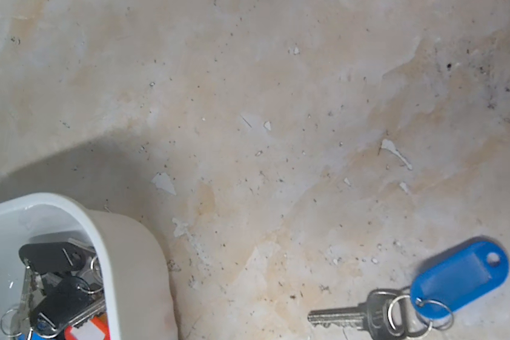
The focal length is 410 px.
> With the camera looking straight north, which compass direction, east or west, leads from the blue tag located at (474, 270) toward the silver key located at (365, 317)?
West
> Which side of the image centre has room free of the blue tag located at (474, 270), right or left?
Left
